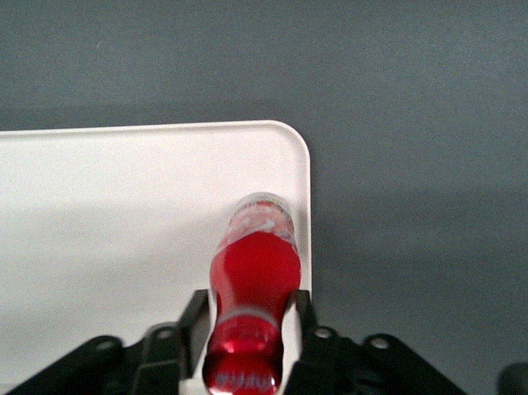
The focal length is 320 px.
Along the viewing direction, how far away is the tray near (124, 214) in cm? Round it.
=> about 29 cm
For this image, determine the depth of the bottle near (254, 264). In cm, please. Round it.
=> about 15 cm
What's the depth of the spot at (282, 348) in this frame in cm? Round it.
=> about 12 cm
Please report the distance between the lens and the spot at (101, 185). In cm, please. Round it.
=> about 28 cm
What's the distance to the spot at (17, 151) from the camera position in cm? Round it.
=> about 27 cm
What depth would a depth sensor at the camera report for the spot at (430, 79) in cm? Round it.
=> about 27 cm
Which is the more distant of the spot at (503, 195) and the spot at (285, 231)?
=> the spot at (503, 195)
